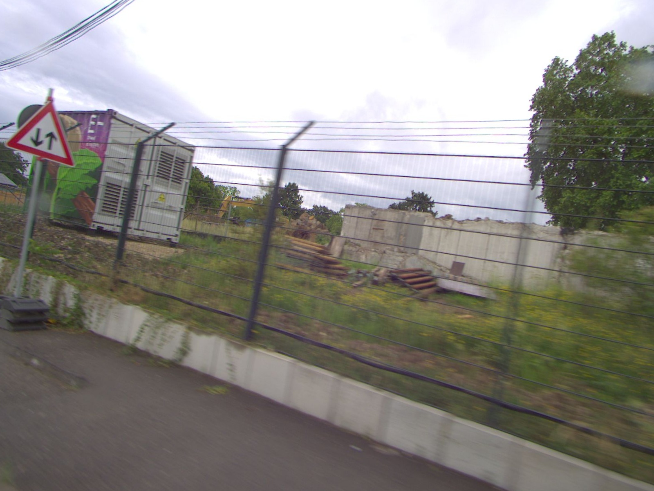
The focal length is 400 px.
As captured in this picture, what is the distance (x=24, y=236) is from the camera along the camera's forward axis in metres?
8.36

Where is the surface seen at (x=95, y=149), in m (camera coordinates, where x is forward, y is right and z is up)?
(9.19, -5.18, 2.08)

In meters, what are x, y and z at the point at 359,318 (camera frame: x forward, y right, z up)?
(5.43, 0.44, -0.95)

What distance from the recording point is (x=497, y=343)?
4.54 m

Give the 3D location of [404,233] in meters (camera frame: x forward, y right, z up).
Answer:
(20.95, 4.03, 0.62)

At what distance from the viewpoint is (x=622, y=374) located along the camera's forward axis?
4312 mm

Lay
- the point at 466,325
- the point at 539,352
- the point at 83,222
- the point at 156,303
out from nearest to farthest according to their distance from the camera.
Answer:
the point at 539,352, the point at 466,325, the point at 156,303, the point at 83,222

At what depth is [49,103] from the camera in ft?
17.5

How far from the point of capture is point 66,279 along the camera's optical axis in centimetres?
599

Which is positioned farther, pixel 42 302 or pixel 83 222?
pixel 83 222

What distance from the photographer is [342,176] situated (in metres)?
3.86

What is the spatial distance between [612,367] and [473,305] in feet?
8.53

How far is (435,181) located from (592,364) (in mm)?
2675

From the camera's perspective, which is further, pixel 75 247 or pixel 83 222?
pixel 83 222

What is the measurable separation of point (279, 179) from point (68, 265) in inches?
156

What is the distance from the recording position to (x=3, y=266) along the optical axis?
268 inches

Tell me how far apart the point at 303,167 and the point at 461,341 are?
8.92 ft

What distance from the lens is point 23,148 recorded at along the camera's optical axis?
511cm

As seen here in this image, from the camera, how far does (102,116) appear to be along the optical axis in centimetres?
925

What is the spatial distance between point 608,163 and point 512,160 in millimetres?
641

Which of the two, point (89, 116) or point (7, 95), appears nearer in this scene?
point (7, 95)

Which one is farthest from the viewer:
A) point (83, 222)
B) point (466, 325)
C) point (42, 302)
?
point (83, 222)

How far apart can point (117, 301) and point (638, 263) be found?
738 cm
